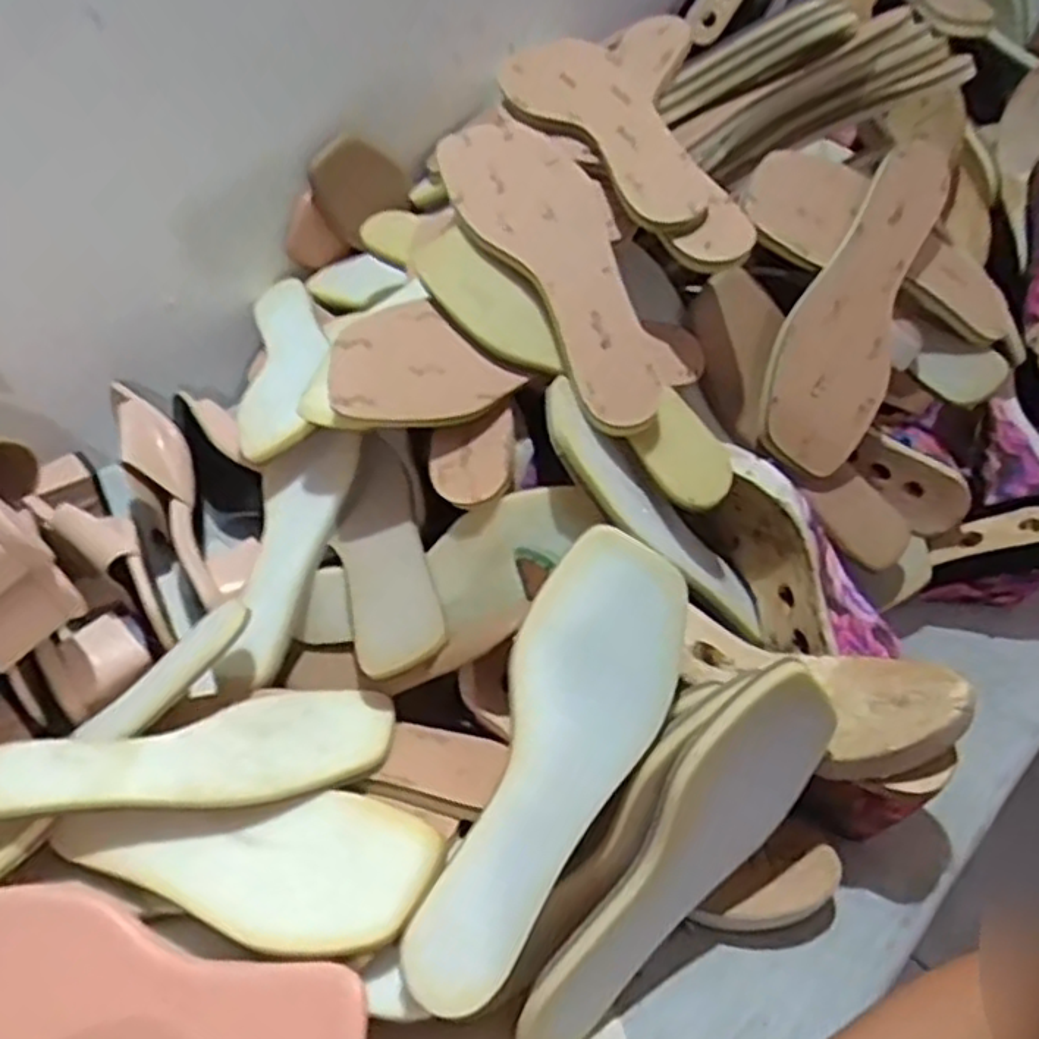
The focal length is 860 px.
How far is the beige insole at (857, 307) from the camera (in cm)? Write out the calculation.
Edges: (911, 141), (805, 474)
Physical span: about 24.7 cm
Span in the image = sqrt((911 - 805)^2 + (474 - 141)^2) = 349 px
Depth = focal length * physical span / span in the image = 860 * 24.7 / 349 = 60.9 cm
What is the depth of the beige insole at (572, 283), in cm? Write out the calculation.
Edges: (455, 132), (652, 421)
Physical span: about 22.6 cm
Span in the image = sqrt((652 - 455)^2 + (421 - 132)^2) = 350 px
Depth = focal length * physical span / span in the image = 860 * 22.6 / 350 = 55.5 cm
